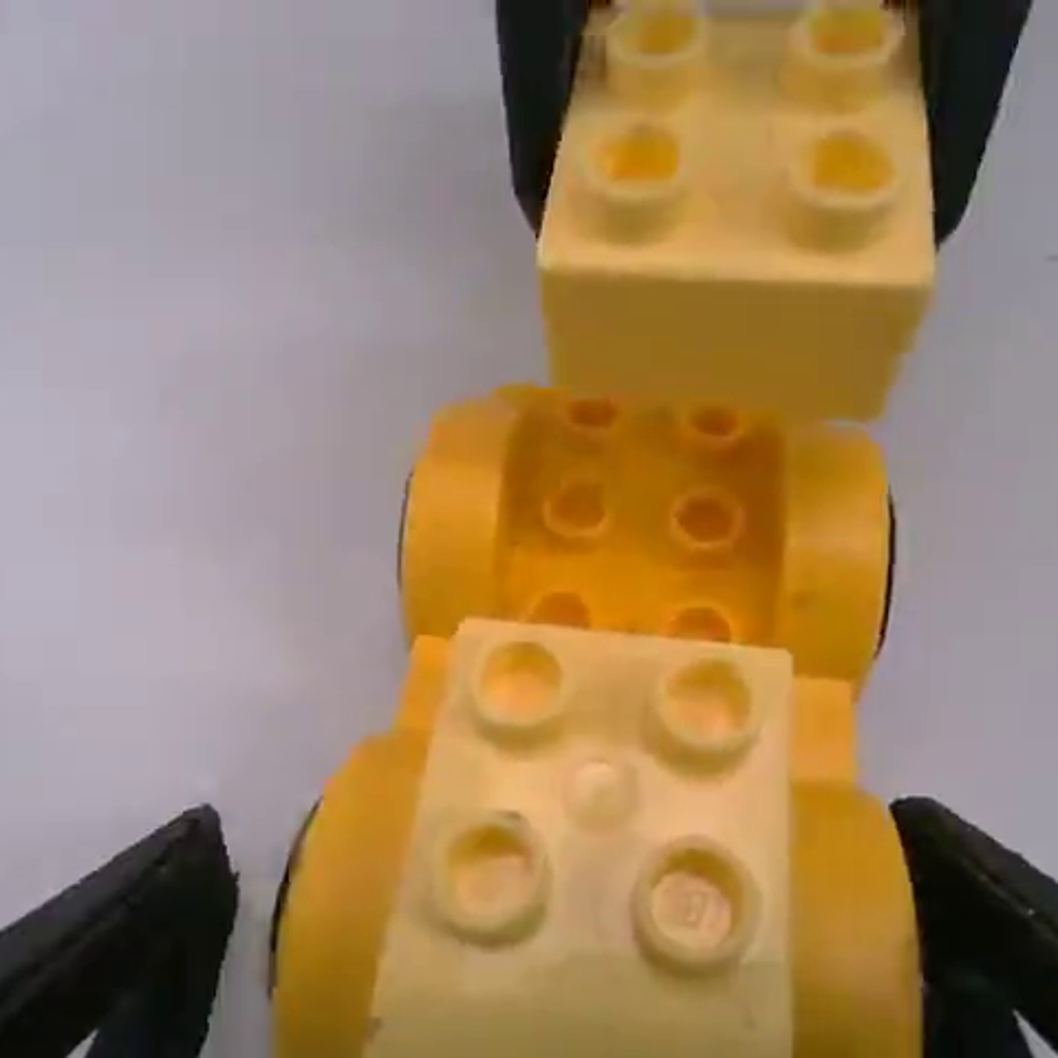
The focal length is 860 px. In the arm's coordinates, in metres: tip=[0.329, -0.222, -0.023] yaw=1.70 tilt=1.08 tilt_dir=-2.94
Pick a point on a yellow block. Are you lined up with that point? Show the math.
Yellow block: pixel (739, 252)
Where the gripper would land if it went straight down: (559, 849)
Offset right in the picture ≈ 0.021 m
Offset up in the picture ≈ 0.033 m
Picture right, in the arm's axes = (cos(yaw), sin(yaw)) = (cos(1.70), sin(1.70)) = (-0.129, 0.992)
Picture up, in the arm's axes = (-sin(yaw), cos(yaw)) = (-0.992, -0.129)
Move = offset right × picture right + offset up × picture up = 0.021 × (-0.129, 0.992) + 0.033 × (-0.992, -0.129) = (-0.035, 0.017) m
New position = tip + move = (0.329, -0.222) + (-0.035, 0.017) = (0.294, -0.205) m
Distance to move = √((-0.035)² + 0.017²) = 0.039 m
Lined up (within 0.02 m)? 0.039 ≥ 0.02, so no
